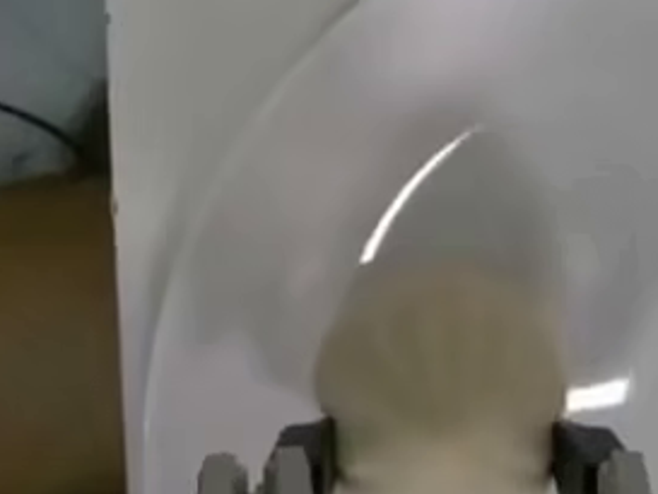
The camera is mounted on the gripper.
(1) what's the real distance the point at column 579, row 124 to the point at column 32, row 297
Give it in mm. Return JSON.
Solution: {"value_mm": 998}
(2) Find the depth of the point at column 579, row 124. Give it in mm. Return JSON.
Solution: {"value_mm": 243}
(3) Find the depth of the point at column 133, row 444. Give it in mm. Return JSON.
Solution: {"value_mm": 263}
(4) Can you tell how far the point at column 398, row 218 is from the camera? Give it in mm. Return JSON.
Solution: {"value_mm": 248}
